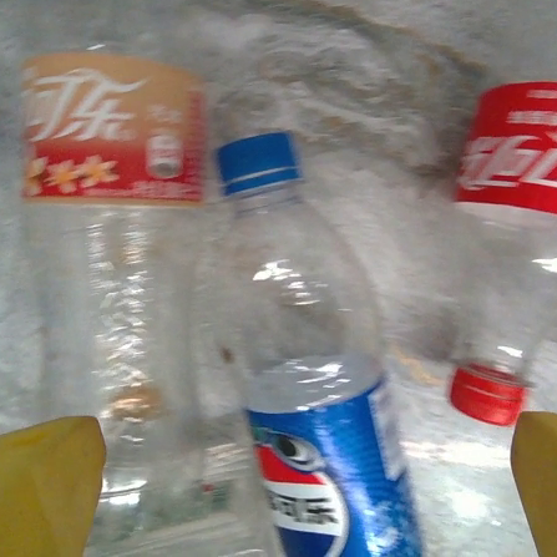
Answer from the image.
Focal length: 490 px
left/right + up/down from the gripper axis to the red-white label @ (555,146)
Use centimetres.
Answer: It's 8.6 centimetres right and 3.4 centimetres up.
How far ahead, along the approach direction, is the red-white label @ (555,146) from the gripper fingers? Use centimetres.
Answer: 10.0 centimetres forward.
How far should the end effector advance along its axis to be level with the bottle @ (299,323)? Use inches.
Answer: That'd be 3.0 inches.
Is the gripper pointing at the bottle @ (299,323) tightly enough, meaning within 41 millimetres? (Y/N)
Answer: Y
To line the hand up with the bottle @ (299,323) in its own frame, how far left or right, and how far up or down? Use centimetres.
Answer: Move 0.2 centimetres left and 2.3 centimetres down.
